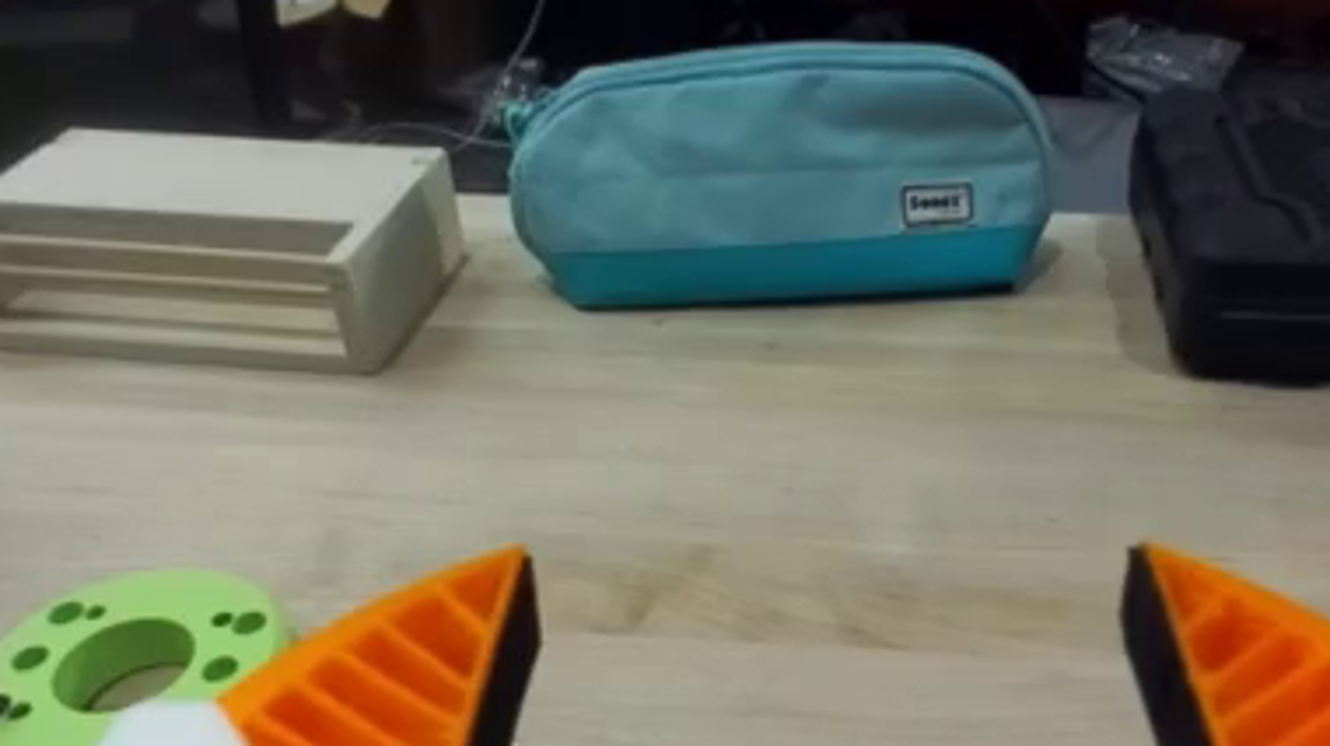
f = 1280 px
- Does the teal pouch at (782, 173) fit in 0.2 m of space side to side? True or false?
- true
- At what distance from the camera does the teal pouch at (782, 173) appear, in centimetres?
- 54.9 cm
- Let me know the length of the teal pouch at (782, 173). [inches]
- 9.2 in
